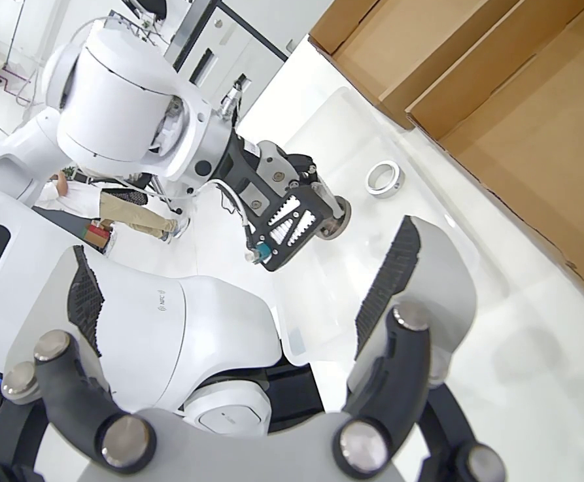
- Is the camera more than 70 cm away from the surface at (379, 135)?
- No.
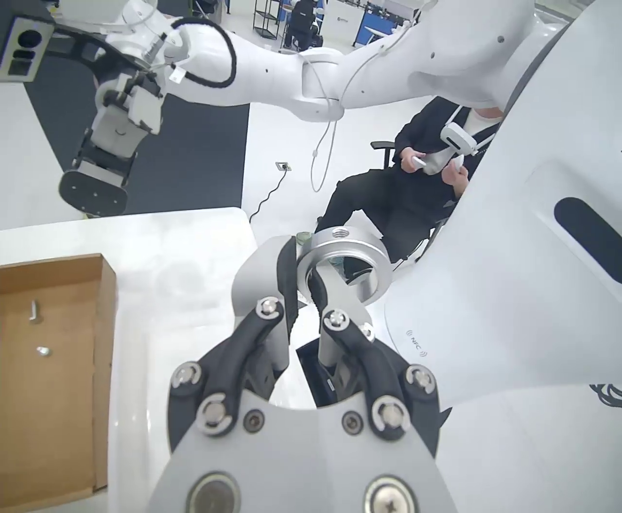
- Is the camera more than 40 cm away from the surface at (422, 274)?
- No.
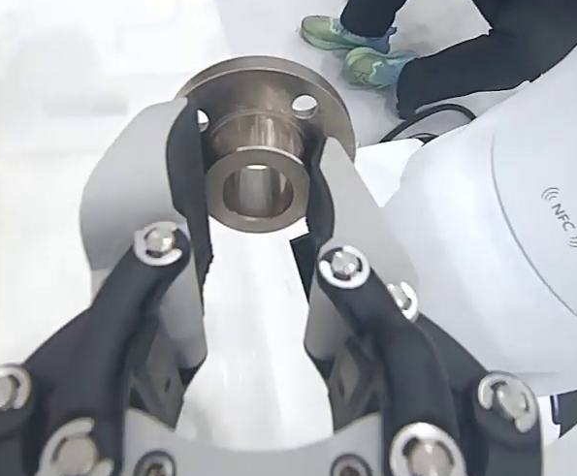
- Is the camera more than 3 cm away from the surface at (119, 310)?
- Yes.
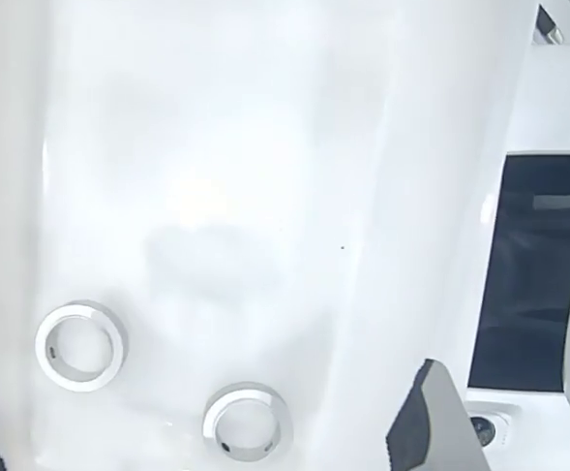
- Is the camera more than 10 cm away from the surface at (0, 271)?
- Yes.
